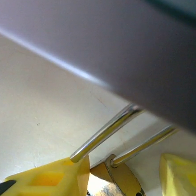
Aligning the claw with the padlock at [114, 188] in the end effector's frame takes 0.01 meters to the left and 0.01 meters down.
